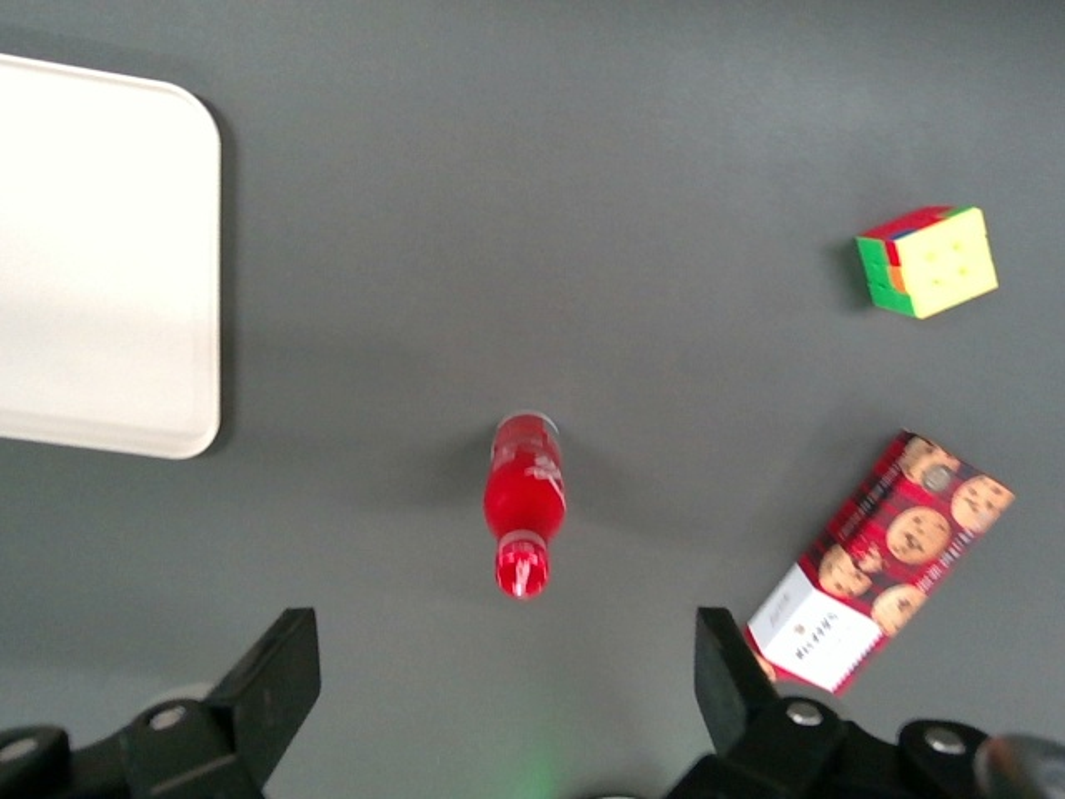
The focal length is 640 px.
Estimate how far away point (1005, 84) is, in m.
0.44
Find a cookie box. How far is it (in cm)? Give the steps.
Position in the image: (922, 506)
Edges: (788, 677), (961, 460)
Size in the image = sqrt((961 - 788)^2 + (677 - 460)^2) = 278 px
Actual size: about 22.7 cm
Depth = focal length * actual size / size in the image = 640 * 22.7 / 278 = 52.3 cm
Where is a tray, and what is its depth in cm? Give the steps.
Position in the image: (108, 157)
Edges: (109, 74), (109, 448)
Size in the image = 448 - 74 = 374 px
Actual size: about 26.9 cm
Depth = focal length * actual size / size in the image = 640 * 26.9 / 374 = 46.0 cm
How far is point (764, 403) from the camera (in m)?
0.51
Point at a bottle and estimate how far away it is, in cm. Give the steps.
Position in the image: (523, 491)
Edges: (485, 505), (564, 505)
Size in the image = 564 - 485 = 79 px
Actual size: about 5.0 cm
Depth = focal length * actual size / size in the image = 640 * 5.0 / 79 = 40.5 cm
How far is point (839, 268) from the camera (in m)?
0.48
